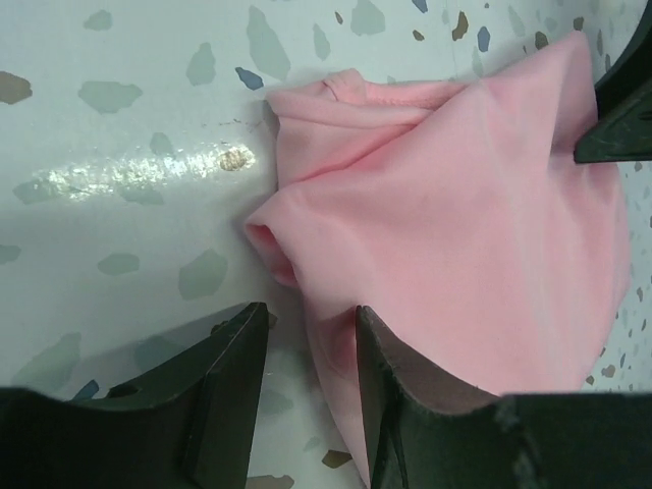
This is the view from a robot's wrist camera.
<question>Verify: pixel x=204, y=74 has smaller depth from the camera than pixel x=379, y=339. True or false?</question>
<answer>false</answer>
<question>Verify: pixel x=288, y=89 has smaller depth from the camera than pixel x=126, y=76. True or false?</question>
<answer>false</answer>
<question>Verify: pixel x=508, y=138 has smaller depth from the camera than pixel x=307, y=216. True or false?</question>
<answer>false</answer>
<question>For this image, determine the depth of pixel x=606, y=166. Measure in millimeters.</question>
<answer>241</answer>
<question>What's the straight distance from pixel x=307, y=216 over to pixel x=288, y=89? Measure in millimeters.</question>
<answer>55</answer>
